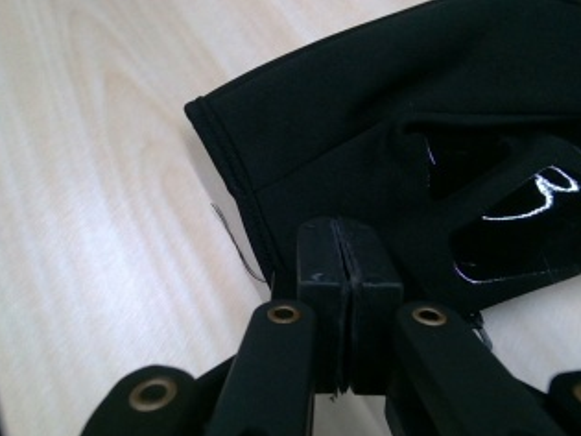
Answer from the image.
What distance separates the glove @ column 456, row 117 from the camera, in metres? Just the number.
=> 0.116
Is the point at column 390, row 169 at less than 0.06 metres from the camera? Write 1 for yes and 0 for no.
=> 0
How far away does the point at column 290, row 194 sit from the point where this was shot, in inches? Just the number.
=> 4.3
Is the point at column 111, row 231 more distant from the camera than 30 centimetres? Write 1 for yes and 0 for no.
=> 0
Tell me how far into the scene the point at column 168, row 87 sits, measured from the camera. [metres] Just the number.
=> 0.150
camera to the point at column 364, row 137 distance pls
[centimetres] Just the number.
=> 11.7
